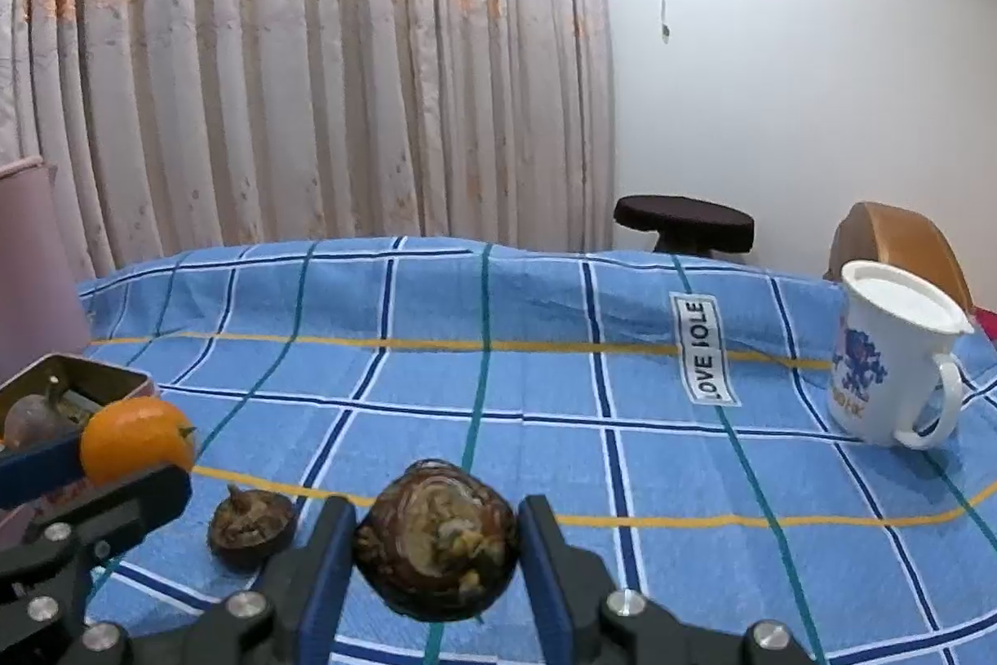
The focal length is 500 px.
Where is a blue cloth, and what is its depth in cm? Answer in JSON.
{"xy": [590, 405], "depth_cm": 29.4}
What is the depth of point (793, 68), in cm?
149.1
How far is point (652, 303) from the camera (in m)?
0.33
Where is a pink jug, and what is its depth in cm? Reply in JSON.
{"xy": [23, 310], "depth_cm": 36.1}
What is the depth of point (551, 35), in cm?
167.8
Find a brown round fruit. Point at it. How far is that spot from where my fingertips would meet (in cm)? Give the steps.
Where the fingertips would meet: at (436, 523), depth ≈ 12.9 cm
Brown round fruit: at (436, 542), depth ≈ 10.8 cm
Ahead = object depth − fingertip depth = 10.8 − 12.9 = -2.1 cm
Right of the fingertips ≈ 0.0 cm
Down from the fingertips ≈ -0.2 cm
Total distance = √(ahead² + right² + down²) = √((-2.1)² + 0.0² + (-0.2)²) = 2.1 cm
